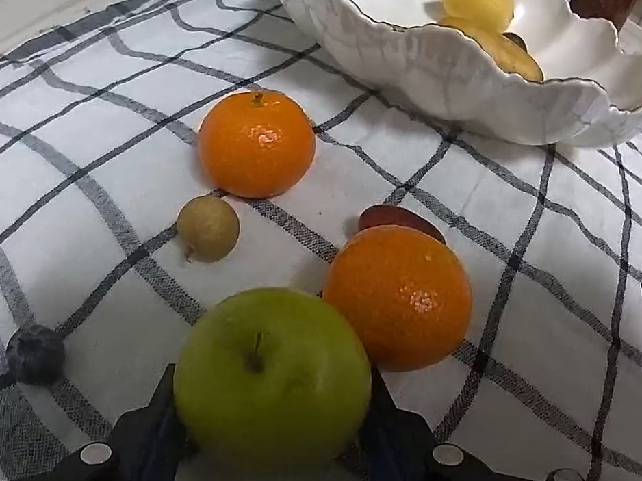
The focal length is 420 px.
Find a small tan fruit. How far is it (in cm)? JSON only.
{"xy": [209, 228], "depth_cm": 14.5}
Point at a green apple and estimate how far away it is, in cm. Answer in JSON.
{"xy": [274, 373], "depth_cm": 8.6}
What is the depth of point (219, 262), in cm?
15.6
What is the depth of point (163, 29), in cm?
27.7
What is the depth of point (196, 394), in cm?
8.8
